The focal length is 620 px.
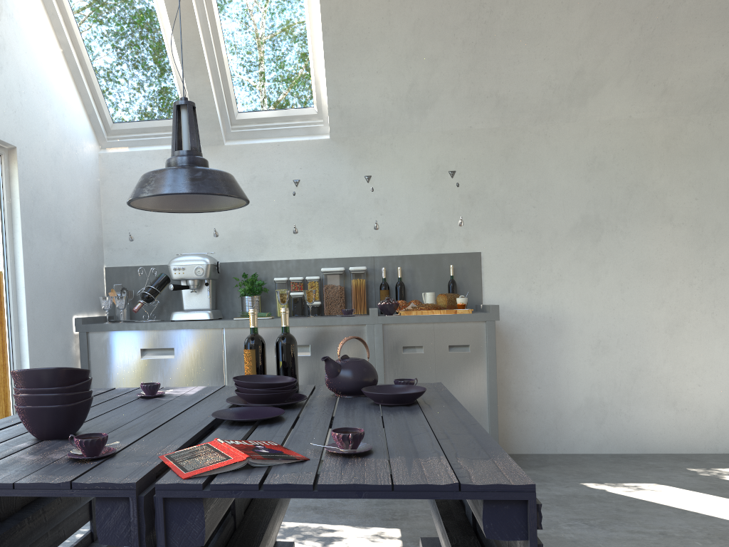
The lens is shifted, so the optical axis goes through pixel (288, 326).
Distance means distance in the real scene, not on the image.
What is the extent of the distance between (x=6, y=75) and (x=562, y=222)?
3.74 meters

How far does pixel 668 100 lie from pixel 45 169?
419 cm

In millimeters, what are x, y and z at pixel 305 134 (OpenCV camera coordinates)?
(152, -1443, 4691)

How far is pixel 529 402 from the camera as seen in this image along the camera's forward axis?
452 cm

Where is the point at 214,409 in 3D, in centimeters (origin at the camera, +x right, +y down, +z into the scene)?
(-26, 29, 221)

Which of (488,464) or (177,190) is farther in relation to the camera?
(177,190)

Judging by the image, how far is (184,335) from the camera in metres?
4.25

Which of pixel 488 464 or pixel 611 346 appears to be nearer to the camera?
pixel 488 464

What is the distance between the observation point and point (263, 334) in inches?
165

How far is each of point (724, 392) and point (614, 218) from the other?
1424mm

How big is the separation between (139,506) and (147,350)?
3.09m

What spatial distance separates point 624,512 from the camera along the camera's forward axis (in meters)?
3.28

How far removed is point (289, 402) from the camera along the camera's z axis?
214 centimetres

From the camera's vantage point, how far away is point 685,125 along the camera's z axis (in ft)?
14.1

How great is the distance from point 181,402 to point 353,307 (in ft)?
7.73

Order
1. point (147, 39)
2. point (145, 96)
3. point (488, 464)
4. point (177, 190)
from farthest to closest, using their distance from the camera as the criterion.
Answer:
point (145, 96)
point (147, 39)
point (177, 190)
point (488, 464)

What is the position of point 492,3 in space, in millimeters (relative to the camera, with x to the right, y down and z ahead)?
(1278, -1984, 3822)

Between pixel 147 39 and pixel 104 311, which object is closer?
pixel 147 39

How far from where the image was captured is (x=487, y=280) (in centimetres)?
451

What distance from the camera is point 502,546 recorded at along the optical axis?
160cm

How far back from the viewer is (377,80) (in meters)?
4.24

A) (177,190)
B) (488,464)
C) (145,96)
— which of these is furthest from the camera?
(145,96)

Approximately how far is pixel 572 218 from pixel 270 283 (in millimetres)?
2215
